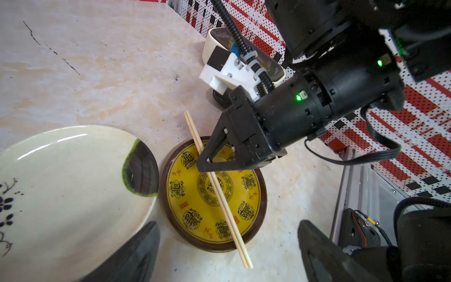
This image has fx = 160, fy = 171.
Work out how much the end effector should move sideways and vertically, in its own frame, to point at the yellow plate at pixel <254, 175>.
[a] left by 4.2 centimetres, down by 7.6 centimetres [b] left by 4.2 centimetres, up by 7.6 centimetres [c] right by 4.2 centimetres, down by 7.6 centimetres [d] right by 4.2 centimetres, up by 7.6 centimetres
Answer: [c]
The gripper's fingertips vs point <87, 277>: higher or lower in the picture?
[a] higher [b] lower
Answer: [a]
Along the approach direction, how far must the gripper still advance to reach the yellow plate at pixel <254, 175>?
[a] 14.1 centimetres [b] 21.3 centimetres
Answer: [a]
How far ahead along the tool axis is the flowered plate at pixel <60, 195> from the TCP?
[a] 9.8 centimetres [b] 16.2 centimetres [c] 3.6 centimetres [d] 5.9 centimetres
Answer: [d]
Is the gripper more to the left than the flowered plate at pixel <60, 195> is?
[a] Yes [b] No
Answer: [b]
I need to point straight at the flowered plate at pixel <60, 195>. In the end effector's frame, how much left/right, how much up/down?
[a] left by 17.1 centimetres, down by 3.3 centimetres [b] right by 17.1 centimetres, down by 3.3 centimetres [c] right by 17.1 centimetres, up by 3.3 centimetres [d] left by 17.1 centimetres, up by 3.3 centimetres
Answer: [a]
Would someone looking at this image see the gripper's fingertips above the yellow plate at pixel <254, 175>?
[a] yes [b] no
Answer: [b]
